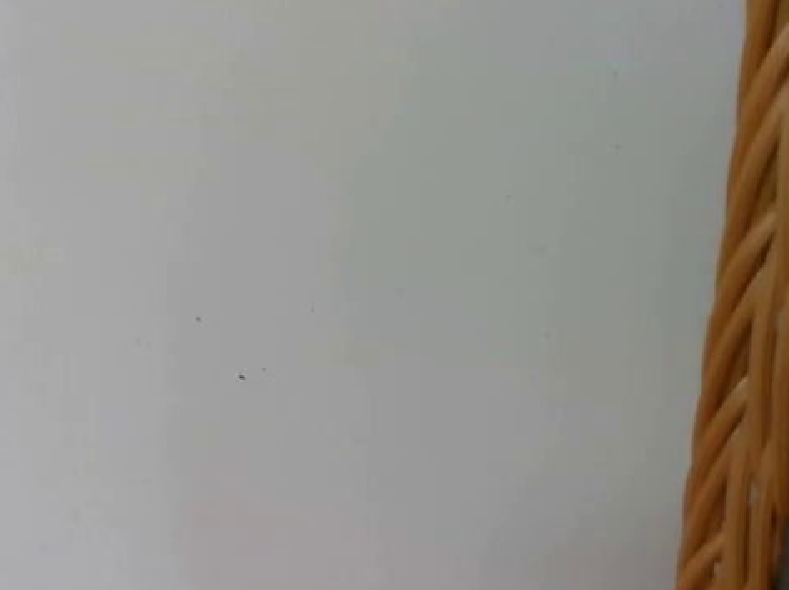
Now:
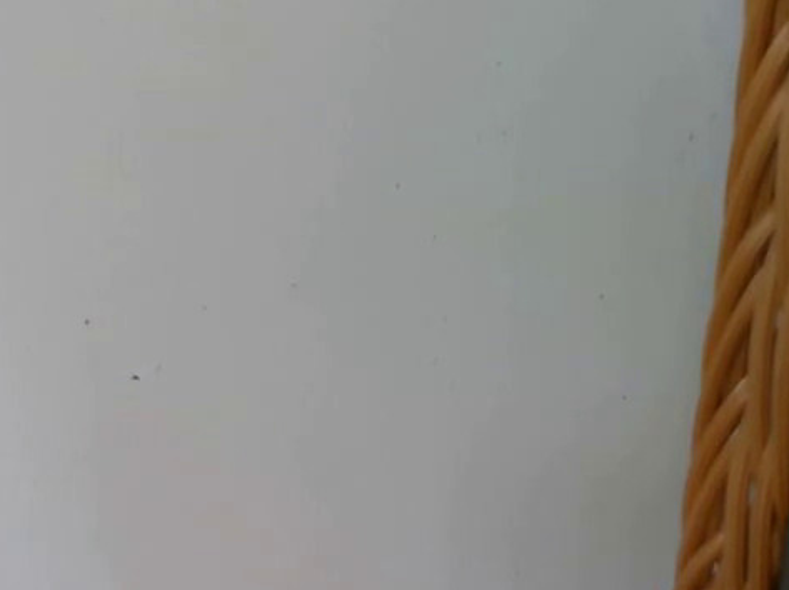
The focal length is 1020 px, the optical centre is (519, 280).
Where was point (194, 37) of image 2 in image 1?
[329, 27]
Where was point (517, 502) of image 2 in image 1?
[621, 520]
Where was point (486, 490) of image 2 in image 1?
[590, 506]
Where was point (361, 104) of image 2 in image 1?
[486, 102]
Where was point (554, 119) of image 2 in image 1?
[677, 125]
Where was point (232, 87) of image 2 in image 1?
[363, 79]
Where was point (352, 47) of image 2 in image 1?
[481, 44]
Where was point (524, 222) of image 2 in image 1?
[641, 230]
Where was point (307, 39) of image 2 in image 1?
[438, 34]
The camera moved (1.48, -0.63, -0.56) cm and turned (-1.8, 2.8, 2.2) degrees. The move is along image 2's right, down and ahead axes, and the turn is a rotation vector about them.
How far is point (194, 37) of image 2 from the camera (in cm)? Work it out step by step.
Match in image 1: (329, 27)
Lens distortion: small
Without the rotation = (329, 27) rotated by (1.8, -2.8, -2.2) degrees = (265, -2)
Disparity in x = 265 - 194 = 71 px
Pixels from centre = 265 - 519 = -254 px
Depth = (focal length · move right - pixels from centre · move ahead) / disparity = (1020 · 1.48 - (-254) · (-0.56)) / 71 = (1509.6 - 142.24) / 71 = 1367.36 / 71 = 19.3 cm
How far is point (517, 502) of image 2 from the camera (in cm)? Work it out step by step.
Match in image 1: (621, 520)
Lens distortion: small
Without the rotation = (621, 520) rotated by (1.8, -2.8, -2.2) degrees = (579, 482)
Disparity in x = 579 - 517 = 62 px
Pixels from centre = 579 - 519 = 60 px
Depth = (focal length · move right - pixels from centre · move ahead) / disparity = (1020 · 1.48 - 60 · (-0.56)) / 62 = (1509.6 - (-33.6)) / 62 = 1543.2 / 62 = 24.9 cm
